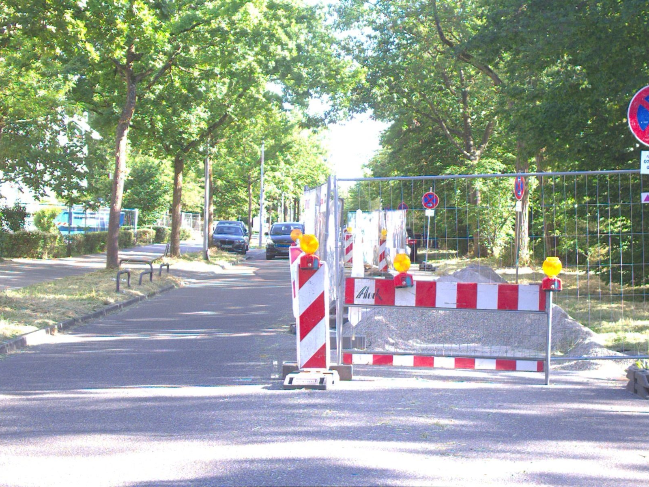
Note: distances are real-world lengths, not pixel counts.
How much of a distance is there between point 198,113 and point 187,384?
31.7 meters

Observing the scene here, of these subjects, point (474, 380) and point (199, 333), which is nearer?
point (474, 380)

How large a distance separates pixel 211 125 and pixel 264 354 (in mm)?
31882

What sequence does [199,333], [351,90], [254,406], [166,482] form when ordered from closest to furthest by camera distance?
[166,482], [254,406], [199,333], [351,90]

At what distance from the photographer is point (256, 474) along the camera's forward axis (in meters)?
8.54

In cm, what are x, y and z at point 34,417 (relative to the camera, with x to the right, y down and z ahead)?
(-238, 142, 1137)

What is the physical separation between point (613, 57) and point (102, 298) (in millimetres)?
10364

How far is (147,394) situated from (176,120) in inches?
1342

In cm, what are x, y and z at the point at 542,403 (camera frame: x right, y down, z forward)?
(192, 140, 1229)

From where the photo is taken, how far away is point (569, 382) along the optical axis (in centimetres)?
1394

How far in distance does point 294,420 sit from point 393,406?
124cm

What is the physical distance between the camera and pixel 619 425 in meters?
10.9

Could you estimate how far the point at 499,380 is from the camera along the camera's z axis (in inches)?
551

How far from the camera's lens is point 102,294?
2658 centimetres

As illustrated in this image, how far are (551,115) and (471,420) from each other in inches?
758

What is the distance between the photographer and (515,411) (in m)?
11.7

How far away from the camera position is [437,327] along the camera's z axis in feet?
61.0

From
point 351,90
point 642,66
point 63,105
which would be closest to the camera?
point 642,66

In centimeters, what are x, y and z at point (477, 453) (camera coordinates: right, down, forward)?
(104, 142, 945)

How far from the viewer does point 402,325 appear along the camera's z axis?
18335 mm

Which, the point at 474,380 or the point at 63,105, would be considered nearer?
the point at 474,380

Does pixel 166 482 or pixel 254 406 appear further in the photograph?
pixel 254 406

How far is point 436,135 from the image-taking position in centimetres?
6446
